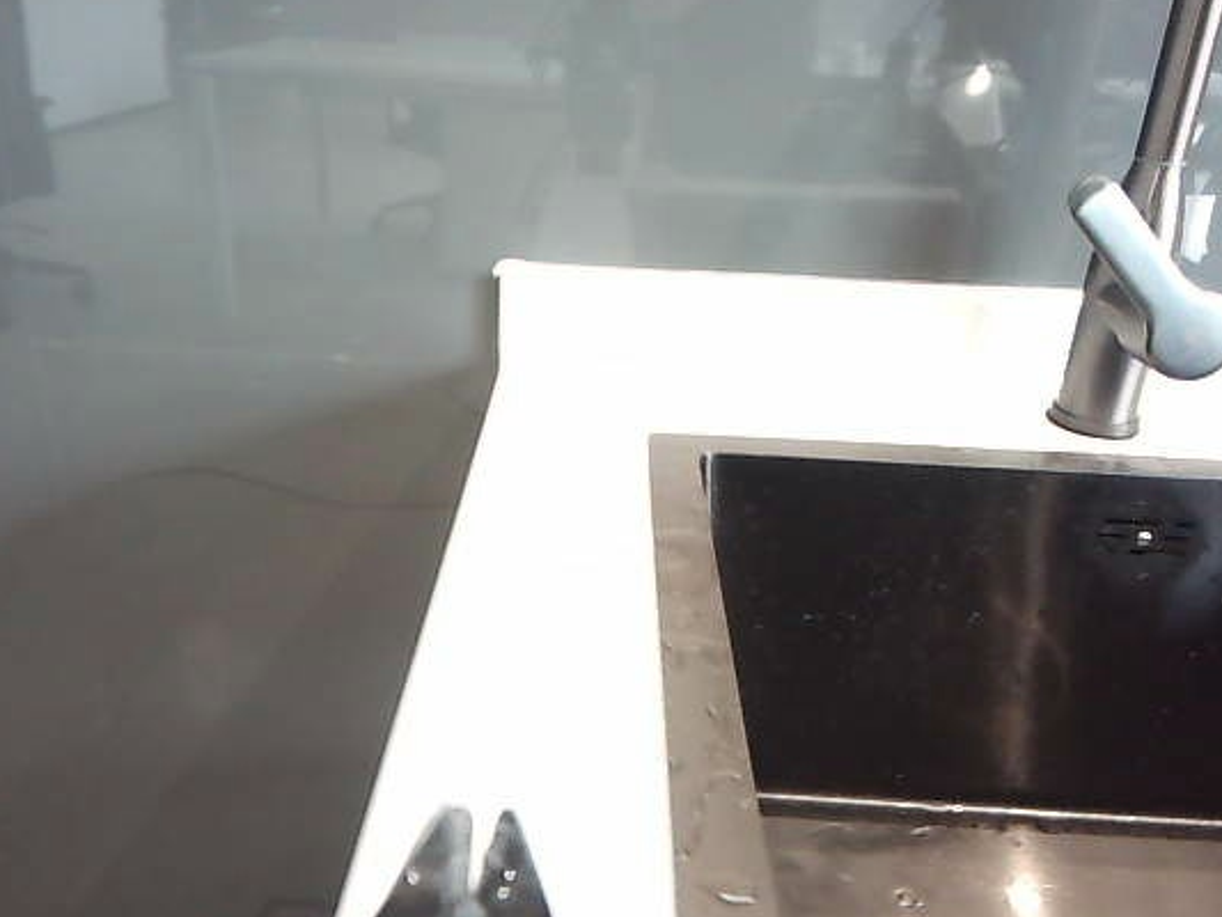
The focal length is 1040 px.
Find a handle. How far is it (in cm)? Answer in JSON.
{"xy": [1191, 328], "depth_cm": 47.8}
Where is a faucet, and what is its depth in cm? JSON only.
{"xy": [1145, 317], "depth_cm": 48.6}
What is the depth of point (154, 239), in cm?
62.1
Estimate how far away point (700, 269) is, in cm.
62.9
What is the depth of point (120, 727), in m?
0.76
